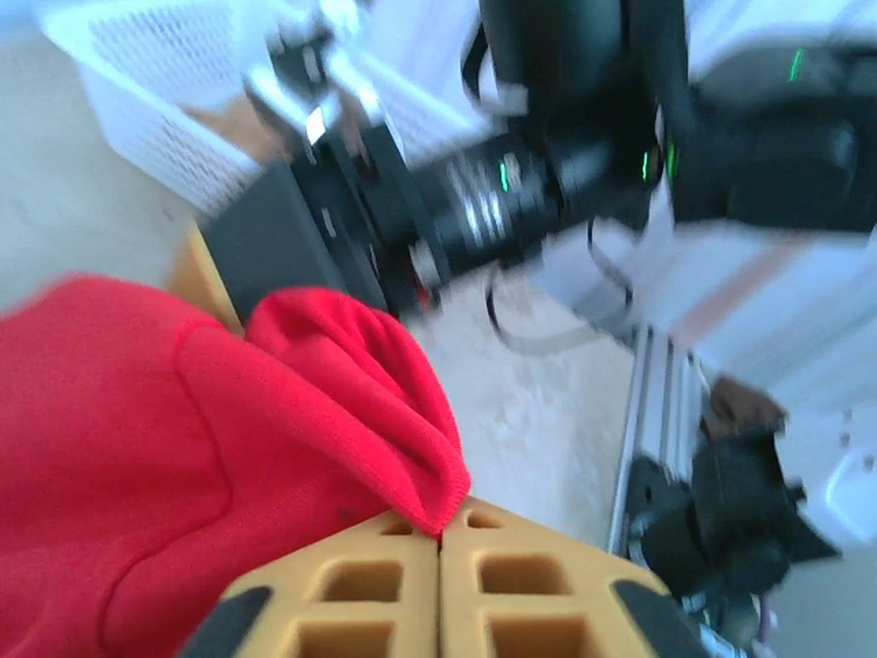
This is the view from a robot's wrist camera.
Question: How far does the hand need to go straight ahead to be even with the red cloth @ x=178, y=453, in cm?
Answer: 1.4 cm

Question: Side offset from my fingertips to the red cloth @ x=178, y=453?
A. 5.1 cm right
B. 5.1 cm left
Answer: B.

